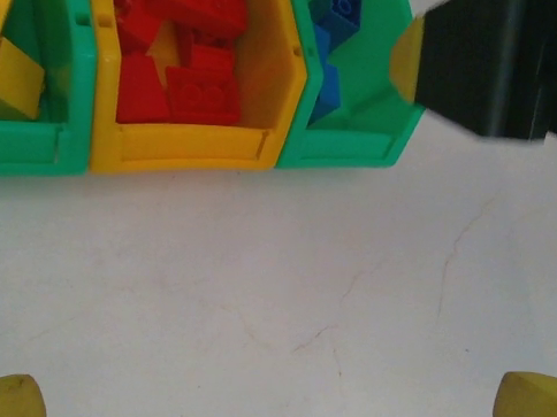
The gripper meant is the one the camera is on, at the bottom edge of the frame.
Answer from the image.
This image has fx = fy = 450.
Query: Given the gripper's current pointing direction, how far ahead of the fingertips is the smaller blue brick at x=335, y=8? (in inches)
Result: Approximately 13 in.
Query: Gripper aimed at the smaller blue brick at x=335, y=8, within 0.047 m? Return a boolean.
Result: False
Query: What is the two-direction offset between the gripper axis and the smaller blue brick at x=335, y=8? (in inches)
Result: 2 in right; 3 in up.
